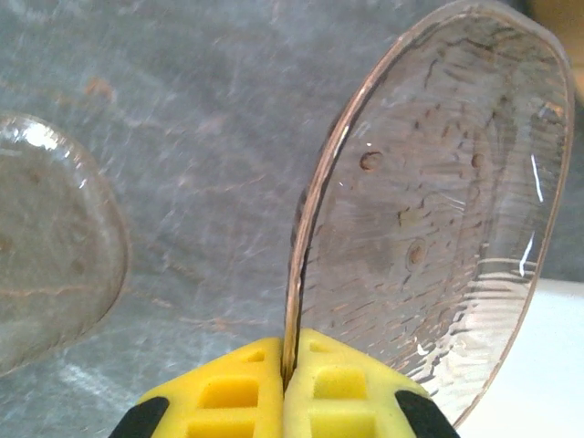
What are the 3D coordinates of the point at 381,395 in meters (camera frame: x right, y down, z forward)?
(0.017, 0.031, 0.063)

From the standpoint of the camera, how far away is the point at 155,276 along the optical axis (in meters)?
0.246

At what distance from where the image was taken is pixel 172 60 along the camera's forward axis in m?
0.246

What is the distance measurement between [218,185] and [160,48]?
0.101 m

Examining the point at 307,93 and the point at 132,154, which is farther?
the point at 307,93

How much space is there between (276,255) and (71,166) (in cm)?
15.1

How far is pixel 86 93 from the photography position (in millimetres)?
231

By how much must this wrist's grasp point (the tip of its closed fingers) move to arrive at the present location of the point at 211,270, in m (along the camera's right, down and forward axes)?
(-0.056, 0.002, 0.164)

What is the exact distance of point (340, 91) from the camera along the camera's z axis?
28.5 cm

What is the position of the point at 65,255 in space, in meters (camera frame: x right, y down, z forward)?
(-0.143, 0.023, 0.229)

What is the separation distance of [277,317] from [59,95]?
8.31 inches

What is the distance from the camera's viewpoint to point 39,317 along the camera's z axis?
8.88 inches

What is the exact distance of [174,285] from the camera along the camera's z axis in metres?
0.250

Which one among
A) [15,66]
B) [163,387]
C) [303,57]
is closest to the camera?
[163,387]

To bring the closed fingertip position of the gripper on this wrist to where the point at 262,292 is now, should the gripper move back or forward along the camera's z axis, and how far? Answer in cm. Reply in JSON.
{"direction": "forward", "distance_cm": 17.5}

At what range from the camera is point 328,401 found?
0.060 meters

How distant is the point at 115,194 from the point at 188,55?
109 millimetres

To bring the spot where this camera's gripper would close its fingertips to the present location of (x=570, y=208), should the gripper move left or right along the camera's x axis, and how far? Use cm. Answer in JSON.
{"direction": "right", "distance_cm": 28.9}

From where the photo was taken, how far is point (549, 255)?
0.357 m

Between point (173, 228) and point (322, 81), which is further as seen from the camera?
point (322, 81)

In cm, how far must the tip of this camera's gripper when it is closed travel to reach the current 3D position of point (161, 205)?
18.2

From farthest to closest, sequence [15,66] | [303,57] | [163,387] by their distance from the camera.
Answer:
[303,57] > [15,66] > [163,387]

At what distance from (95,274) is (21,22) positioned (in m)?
0.163

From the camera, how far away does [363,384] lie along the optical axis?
0.228 feet

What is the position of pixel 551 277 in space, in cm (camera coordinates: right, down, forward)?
(26.6, 5.9, 35.8)

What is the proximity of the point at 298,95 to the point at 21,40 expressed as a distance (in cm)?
18.2
